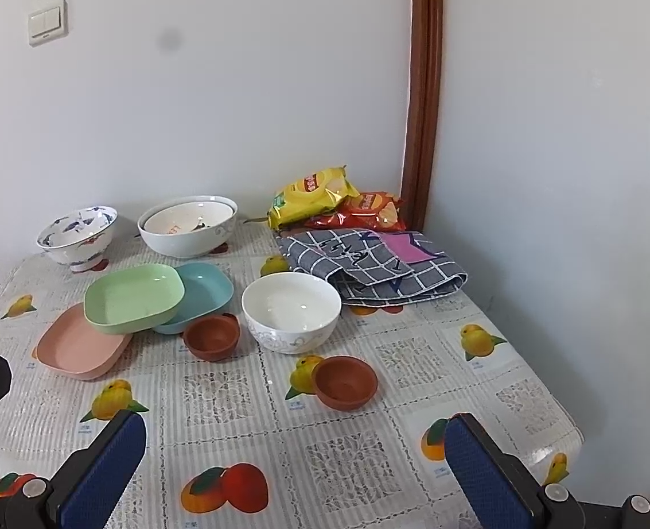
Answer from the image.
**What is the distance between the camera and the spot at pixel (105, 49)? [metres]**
0.522 m

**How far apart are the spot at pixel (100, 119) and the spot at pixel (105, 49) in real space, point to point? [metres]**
0.157 m

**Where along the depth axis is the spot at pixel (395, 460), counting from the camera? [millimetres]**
310 mm

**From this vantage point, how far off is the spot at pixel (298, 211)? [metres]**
0.683 m

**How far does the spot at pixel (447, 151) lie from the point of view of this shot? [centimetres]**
75.2 cm

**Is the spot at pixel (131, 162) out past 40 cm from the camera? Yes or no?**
yes

